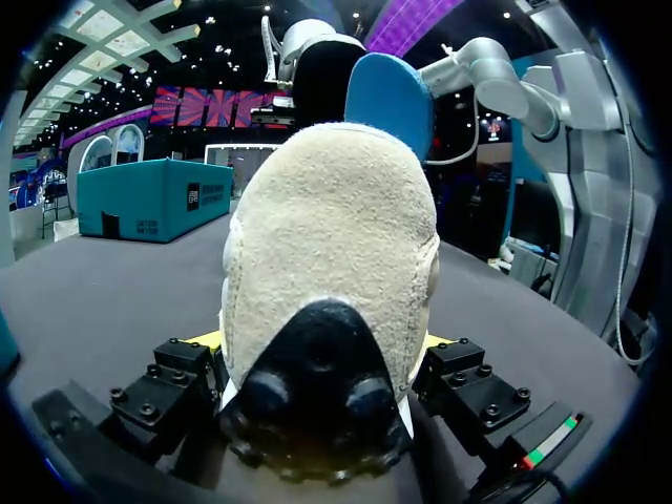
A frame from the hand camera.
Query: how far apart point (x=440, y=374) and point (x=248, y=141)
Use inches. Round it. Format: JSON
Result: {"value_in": 245}
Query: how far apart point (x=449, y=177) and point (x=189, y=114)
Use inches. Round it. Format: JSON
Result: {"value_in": 267}
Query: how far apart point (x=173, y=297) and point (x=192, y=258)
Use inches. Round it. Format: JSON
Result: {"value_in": 4}
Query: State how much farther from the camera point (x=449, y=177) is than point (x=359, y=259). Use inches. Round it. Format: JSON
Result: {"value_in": 172}
